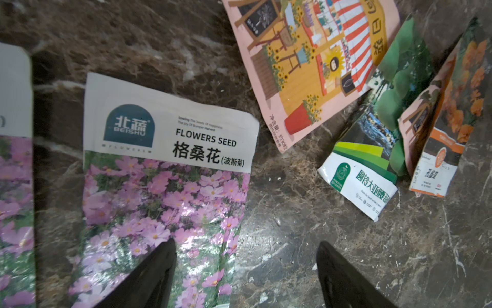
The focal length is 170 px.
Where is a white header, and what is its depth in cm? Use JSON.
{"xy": [141, 122], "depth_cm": 10.7}
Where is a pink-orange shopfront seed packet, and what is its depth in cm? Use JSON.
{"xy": [313, 46], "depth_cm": 14.2}
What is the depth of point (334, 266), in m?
0.076
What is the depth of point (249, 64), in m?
0.124
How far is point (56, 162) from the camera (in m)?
0.103
